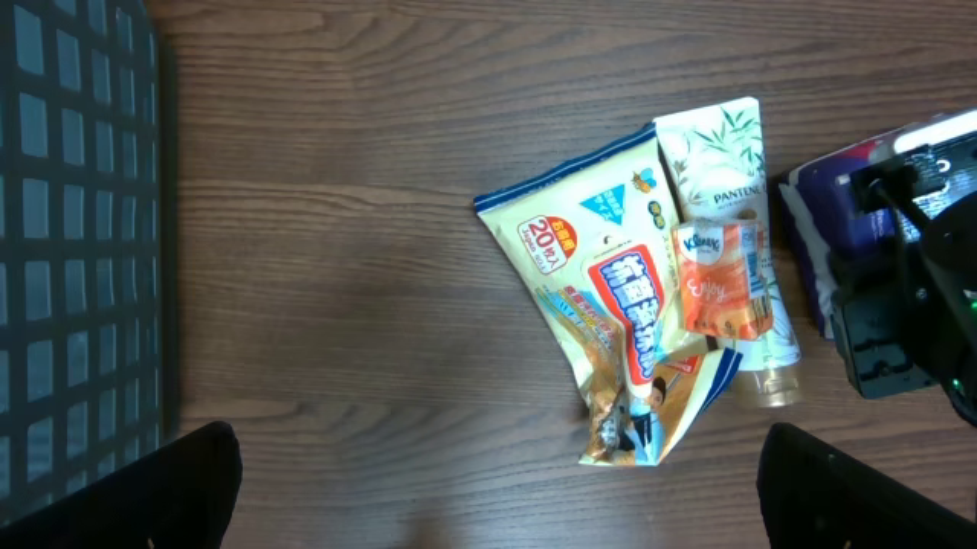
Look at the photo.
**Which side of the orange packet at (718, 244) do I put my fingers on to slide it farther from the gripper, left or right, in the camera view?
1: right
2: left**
2

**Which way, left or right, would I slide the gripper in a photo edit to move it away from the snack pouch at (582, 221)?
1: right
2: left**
2

